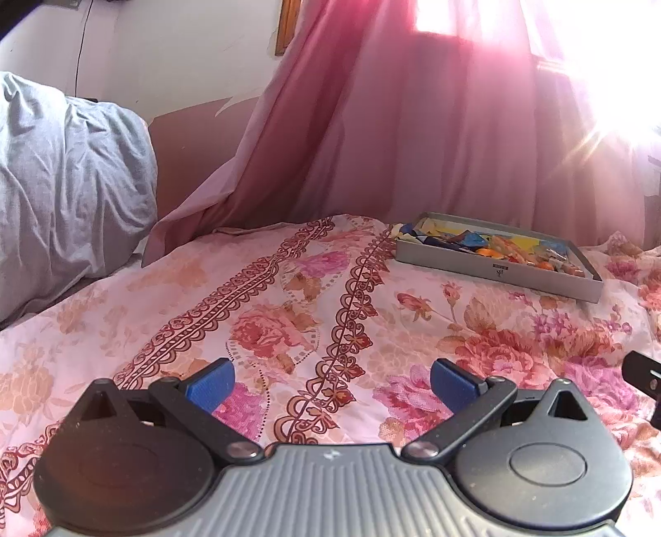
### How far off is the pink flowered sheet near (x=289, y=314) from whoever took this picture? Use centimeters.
39.4cm

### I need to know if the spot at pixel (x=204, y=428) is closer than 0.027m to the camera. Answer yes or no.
no

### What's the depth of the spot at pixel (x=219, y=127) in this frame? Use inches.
32.6in

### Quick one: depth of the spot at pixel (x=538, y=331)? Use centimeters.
34.2cm

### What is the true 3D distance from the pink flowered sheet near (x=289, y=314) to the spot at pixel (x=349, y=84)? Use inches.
20.5in

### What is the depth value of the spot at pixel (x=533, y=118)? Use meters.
0.542m

